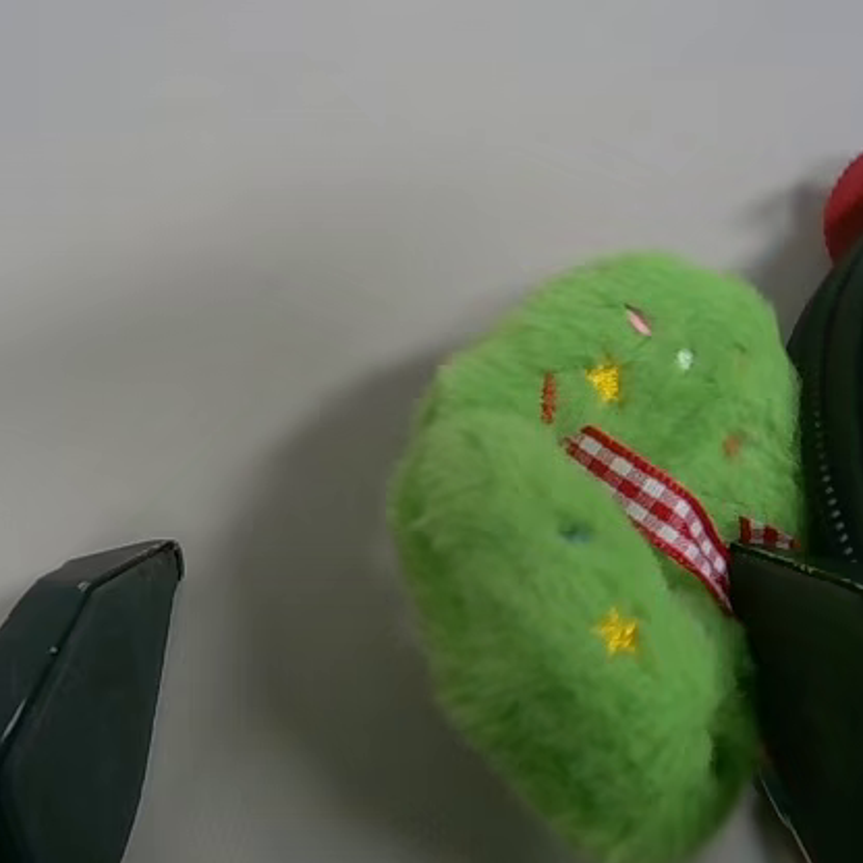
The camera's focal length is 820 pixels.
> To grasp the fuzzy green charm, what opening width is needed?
4 cm
